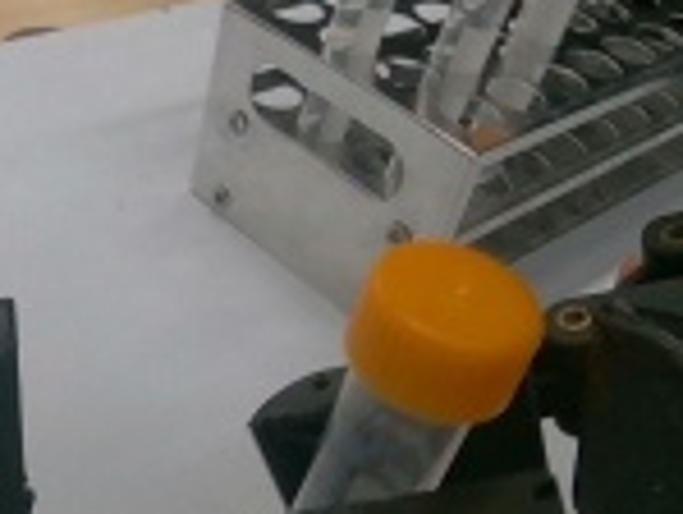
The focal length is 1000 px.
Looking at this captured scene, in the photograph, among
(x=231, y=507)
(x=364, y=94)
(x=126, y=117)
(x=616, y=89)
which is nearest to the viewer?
(x=231, y=507)

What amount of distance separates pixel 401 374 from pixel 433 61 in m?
0.219

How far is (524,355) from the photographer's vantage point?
0.374ft

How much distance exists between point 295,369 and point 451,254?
0.186 metres

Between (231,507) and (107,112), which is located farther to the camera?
(107,112)

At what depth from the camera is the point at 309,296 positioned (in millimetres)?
333

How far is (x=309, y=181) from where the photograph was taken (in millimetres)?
322

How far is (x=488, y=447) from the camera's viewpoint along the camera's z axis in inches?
5.92

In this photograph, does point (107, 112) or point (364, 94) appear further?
point (107, 112)

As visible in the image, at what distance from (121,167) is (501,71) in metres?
0.139

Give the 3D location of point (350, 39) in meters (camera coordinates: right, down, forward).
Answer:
(0.001, -0.065, 0.310)

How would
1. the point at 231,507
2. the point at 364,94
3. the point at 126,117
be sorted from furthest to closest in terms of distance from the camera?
the point at 126,117
the point at 364,94
the point at 231,507

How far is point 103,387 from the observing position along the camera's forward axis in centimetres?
27.6

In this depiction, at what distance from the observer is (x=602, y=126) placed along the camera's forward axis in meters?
0.346

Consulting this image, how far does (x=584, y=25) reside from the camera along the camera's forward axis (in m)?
0.374

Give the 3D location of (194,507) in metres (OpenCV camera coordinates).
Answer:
(-0.038, 0.065, 0.250)

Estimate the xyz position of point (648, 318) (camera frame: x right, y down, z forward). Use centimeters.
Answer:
(2.8, 0.6, 9.6)

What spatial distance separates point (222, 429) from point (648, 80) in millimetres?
183

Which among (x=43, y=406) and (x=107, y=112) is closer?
(x=43, y=406)

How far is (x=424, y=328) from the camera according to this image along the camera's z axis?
0.110 m

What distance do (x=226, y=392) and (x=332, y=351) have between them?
0.136 feet

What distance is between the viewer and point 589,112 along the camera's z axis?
0.322m
